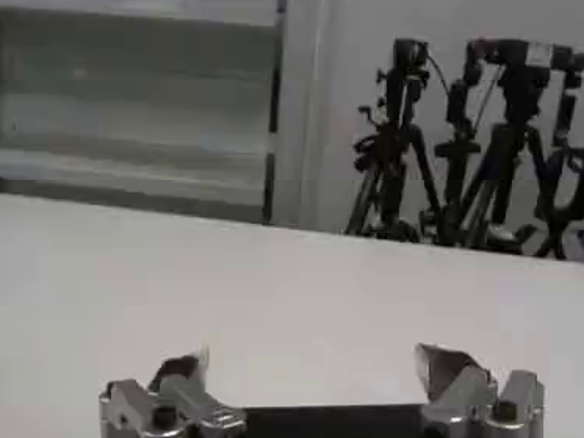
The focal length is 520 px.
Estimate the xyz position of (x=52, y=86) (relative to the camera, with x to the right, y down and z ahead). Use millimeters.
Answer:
(-686, -377, 1524)

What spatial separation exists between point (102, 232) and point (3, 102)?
121.7cm

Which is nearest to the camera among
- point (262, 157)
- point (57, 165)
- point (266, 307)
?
point (266, 307)

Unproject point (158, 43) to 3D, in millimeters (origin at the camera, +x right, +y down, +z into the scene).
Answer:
(-362, -477, 1451)

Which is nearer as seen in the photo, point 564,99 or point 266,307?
point 266,307

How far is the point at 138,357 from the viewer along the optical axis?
0.346m

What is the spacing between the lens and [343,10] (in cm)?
152.7

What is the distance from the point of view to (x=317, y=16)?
149.4 cm

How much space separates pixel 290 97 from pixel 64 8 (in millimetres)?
577

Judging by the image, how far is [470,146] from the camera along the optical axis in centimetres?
112.3

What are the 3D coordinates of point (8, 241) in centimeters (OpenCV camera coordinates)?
(-28.9, 2.3, 53.3)

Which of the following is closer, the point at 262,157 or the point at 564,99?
the point at 564,99

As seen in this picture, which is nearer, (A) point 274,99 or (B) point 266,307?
(B) point 266,307

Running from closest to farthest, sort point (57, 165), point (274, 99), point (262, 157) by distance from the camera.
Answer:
point (274, 99)
point (57, 165)
point (262, 157)

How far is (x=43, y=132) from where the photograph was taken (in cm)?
156.1

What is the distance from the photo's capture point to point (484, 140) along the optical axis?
1.480 metres

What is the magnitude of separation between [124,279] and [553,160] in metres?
1.106

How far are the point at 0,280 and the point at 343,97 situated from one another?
1264 millimetres

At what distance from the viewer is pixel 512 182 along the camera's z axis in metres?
1.214

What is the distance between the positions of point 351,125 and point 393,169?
1.729 feet

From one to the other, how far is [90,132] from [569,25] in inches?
55.23

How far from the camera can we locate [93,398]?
0.300 meters

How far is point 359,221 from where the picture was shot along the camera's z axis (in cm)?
118.0
